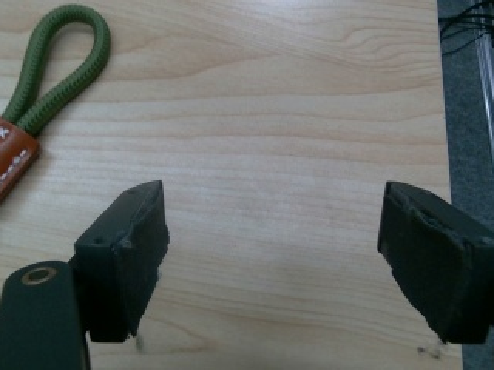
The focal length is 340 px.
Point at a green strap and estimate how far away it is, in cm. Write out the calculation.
Position in the image: (30, 113)
Edges: (26, 54), (86, 84)
Size in the image = sqrt((86 - 26)^2 + (84 - 54)^2) = 67 px
Actual size ≈ 2.7 cm
Distance from the camera = focal length * actual size / size in the image = 340 * 2.7 / 67 = 13.7 cm
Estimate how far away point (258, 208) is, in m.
0.14
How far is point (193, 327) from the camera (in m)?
0.13
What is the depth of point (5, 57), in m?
0.15
